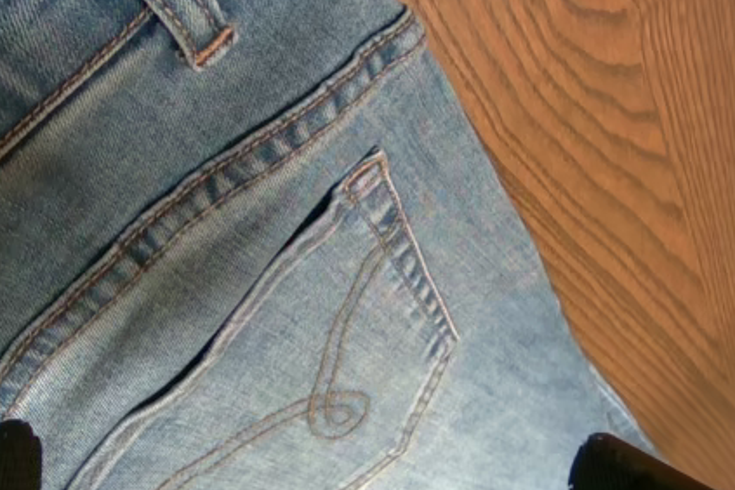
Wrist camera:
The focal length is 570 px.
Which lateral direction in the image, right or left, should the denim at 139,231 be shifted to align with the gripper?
Right
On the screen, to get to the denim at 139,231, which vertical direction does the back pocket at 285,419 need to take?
Up
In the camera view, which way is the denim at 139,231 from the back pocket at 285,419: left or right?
Left
